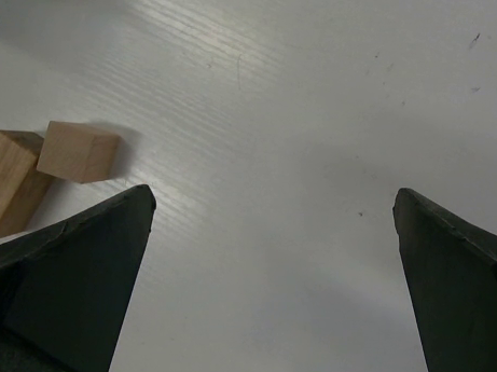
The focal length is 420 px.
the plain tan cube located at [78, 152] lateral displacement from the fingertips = 113 mm left
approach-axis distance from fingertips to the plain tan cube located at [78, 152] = 67 mm
